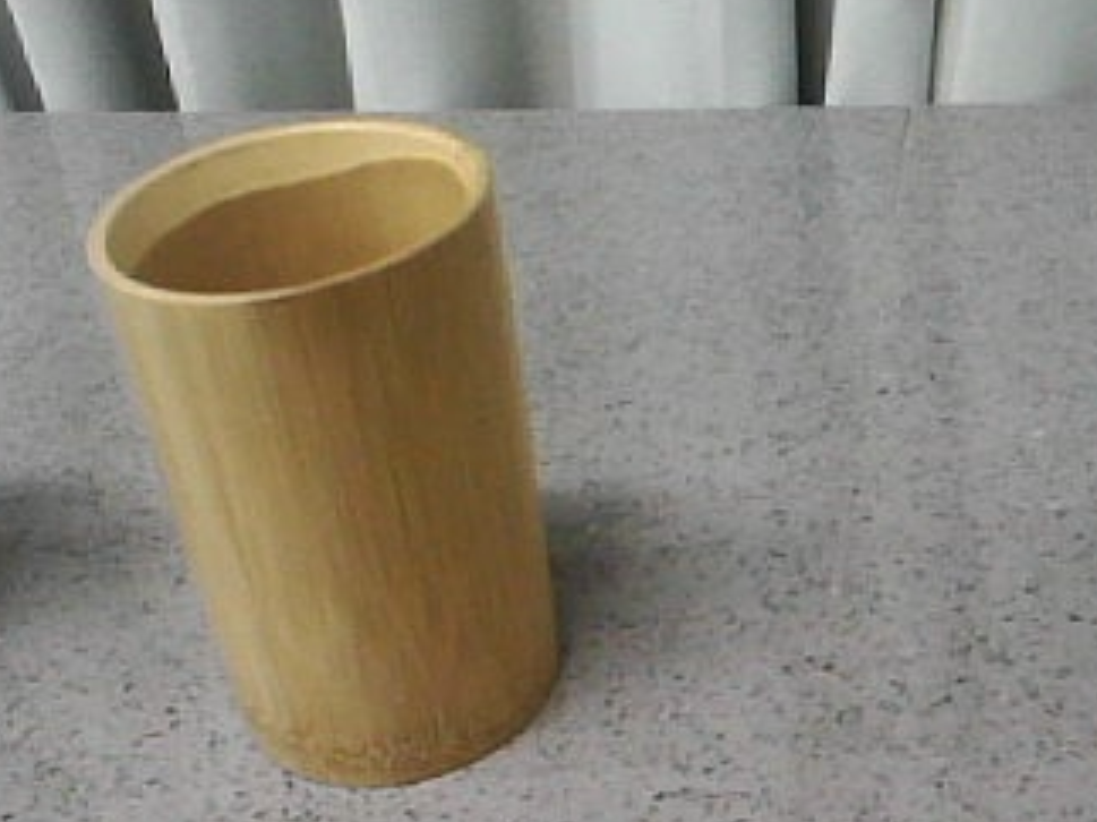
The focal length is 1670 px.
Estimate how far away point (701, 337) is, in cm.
53.3
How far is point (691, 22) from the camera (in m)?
0.662
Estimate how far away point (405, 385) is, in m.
0.325
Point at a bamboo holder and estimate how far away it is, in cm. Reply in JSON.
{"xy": [351, 348], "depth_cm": 31.5}
